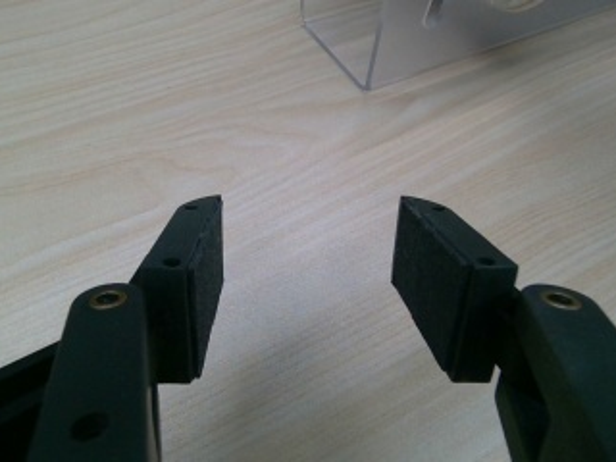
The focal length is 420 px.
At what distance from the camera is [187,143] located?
17.9 cm

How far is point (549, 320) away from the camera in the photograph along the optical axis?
6.8 cm

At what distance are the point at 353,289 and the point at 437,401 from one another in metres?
0.043

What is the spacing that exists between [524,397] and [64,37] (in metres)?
0.255

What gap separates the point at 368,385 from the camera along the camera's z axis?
0.428ft

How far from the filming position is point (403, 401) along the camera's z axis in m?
0.129

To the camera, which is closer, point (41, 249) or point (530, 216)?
point (41, 249)

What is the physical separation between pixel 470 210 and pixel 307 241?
0.221 ft

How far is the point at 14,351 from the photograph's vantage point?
12.7cm

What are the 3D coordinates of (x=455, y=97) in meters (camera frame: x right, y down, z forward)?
(0.071, -0.065, 0.206)

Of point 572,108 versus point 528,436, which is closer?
point 528,436

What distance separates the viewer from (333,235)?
159mm

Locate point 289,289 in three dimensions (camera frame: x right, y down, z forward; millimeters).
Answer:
(-7, 20, 146)

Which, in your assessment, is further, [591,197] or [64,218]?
[591,197]

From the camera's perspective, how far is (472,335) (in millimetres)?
82

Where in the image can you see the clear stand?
[376,45]

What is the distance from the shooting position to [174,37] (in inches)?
8.63
